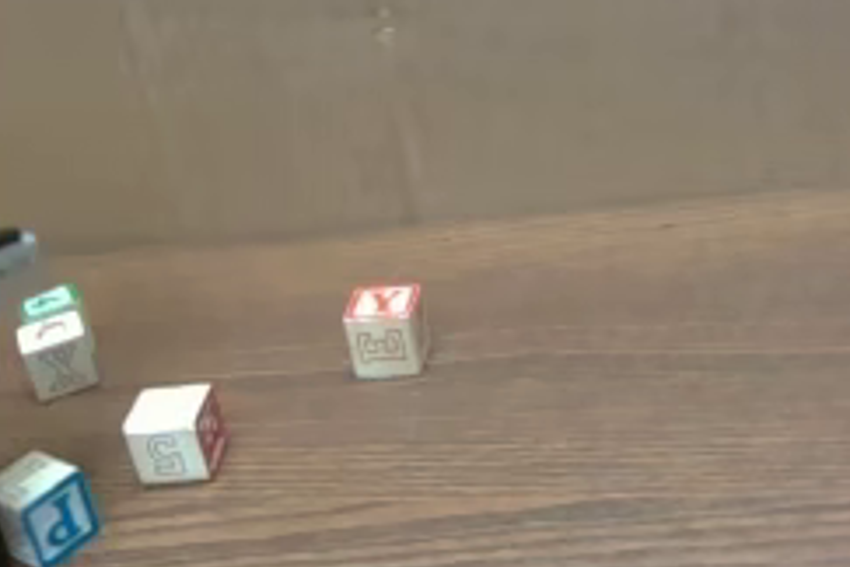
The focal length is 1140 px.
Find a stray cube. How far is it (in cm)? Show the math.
Pixel: (176, 425)
Opposite edges: (165, 389), (188, 481)
Size in the image = √((188 − 165)² + (481 − 389)²) = 95 px
Actual size ≈ 3.8 cm
Distance from the camera = focal length × actual size ÷ size in the image = 1140 × 3.8 ÷ 95 = 45.6 cm
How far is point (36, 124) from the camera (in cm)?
69.7
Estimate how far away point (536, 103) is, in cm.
60.3
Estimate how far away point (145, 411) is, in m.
0.46
